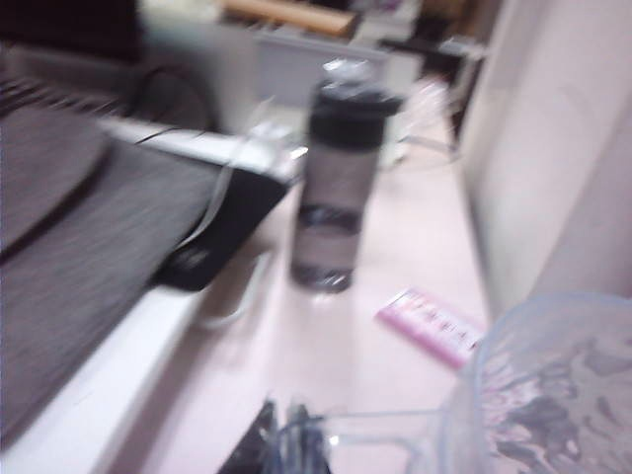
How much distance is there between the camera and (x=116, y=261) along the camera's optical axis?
33.3cm

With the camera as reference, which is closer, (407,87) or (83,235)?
(83,235)

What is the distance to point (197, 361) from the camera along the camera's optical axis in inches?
14.16

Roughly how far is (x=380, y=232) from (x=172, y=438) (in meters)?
0.338

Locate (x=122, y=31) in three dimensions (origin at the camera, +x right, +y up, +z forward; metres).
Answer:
(-0.218, 0.225, 0.488)

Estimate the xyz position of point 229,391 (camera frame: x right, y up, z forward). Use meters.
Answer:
(-0.072, -0.116, 0.340)

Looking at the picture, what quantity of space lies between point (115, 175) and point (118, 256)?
116 mm

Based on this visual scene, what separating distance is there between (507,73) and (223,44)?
1.328 ft

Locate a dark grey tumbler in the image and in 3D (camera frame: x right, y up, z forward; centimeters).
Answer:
(341, 189), at (1.5, 4.3, 39.2)

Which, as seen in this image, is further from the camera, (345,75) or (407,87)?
(407,87)

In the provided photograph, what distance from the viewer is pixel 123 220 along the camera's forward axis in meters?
0.373

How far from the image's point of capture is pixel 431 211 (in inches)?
24.23

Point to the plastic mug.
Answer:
(553, 386)

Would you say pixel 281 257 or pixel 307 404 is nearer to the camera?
pixel 307 404

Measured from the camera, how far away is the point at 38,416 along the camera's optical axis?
0.794 ft

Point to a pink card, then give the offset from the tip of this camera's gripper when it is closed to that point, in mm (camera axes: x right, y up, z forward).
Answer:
[434, 327], offset (111, -44, 319)

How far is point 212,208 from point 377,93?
0.596 ft

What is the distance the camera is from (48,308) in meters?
0.288

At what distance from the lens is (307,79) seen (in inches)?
26.12

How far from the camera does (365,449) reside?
8.47 inches
